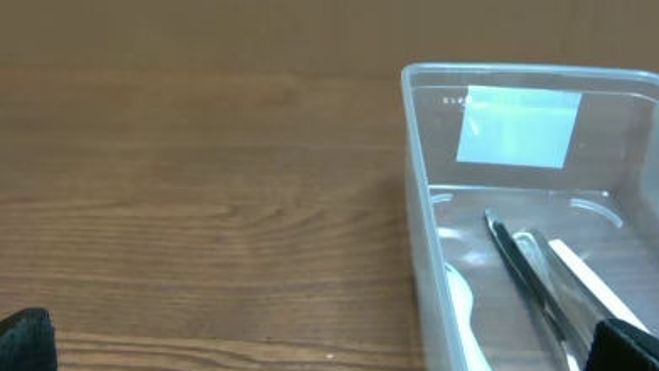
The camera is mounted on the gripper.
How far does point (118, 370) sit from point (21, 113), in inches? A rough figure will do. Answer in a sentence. Measured in 3D, the distance from point (21, 113) to point (118, 370) is 13 inches.
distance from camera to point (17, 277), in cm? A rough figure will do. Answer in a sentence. Seen from the camera, point (17, 277) lies at a depth of 34 centimeters.
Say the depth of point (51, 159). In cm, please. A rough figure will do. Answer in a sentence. Measured from the camera, point (51, 159) is 46 centimeters away.
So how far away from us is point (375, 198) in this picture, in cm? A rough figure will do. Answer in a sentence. The distance from the camera to point (375, 198) is 42 centimeters.
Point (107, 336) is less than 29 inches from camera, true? yes
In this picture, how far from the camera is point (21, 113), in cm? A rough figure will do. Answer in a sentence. Along the camera's viewing axis, point (21, 113) is 52 centimeters out.
